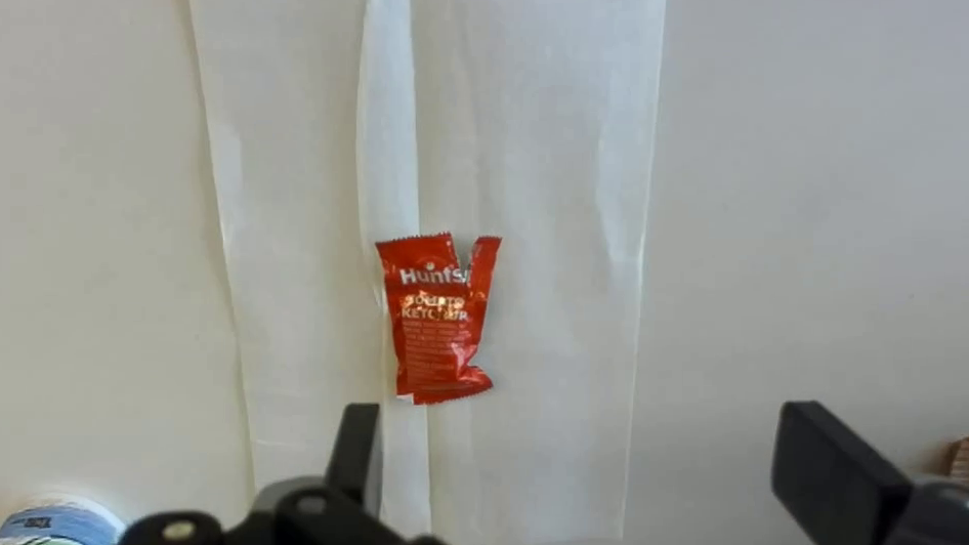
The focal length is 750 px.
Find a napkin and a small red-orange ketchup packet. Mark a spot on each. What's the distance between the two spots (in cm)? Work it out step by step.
Napkin: pixel (540, 215), depth ≈ 27.0 cm
Small red-orange ketchup packet: pixel (437, 318), depth ≈ 28.2 cm
Offset across the image ≈ 5.2 cm
Depth offset = 28.2 - 27.0 = 1.2 cm
Straight-line distance = √(offset across the image² + depth offset²) = √(5.2² + 1.2²) = 5.3 cm
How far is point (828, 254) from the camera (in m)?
0.27
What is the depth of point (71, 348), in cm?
29.8
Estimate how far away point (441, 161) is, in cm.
26.3
